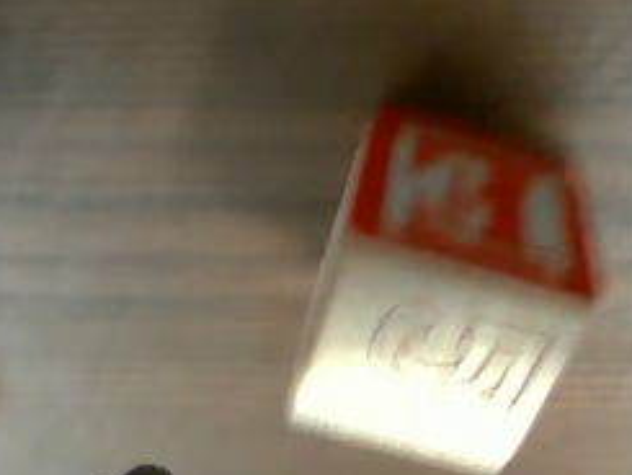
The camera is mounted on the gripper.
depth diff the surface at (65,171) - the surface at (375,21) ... 0.023 m
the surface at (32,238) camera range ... 0.141 m
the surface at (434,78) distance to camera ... 0.112 m
